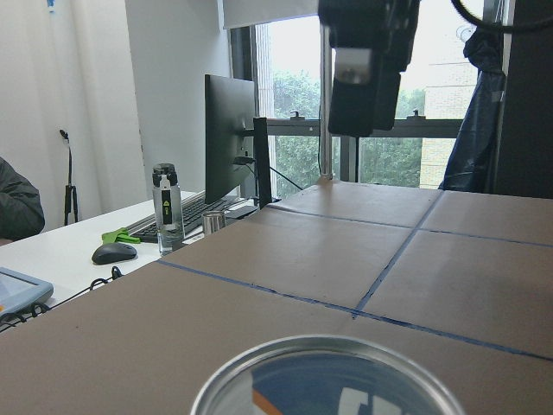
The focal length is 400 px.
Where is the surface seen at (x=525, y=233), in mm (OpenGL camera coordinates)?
(524, -51, -845)

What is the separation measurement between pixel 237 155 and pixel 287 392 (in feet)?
2.933

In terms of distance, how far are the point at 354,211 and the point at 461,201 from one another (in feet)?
1.031

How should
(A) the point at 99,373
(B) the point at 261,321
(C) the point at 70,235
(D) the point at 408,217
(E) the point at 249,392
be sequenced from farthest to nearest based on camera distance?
(C) the point at 70,235, (D) the point at 408,217, (B) the point at 261,321, (A) the point at 99,373, (E) the point at 249,392

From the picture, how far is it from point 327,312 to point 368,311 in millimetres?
58

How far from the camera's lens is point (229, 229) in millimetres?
947

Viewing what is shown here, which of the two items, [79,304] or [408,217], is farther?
[408,217]

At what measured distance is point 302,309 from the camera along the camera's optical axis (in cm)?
57.8

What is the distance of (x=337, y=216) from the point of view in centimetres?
101.8

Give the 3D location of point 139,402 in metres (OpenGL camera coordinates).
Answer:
(-0.140, -0.197, -0.410)

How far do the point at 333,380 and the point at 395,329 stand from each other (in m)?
0.131

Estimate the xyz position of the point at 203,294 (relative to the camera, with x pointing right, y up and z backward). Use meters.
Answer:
(-0.115, -0.133, -0.632)

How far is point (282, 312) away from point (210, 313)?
0.341ft

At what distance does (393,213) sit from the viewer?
101.8 centimetres

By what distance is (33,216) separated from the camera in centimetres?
136.6

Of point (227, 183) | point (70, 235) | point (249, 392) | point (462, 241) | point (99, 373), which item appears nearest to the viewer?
point (249, 392)

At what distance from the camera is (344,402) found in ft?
1.314

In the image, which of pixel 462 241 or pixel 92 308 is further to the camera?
pixel 462 241

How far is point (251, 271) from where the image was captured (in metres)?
0.709

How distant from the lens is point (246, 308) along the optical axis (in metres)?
0.587

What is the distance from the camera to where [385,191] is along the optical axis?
126.2cm

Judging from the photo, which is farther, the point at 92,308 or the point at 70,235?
the point at 70,235

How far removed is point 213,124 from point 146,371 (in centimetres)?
69.6
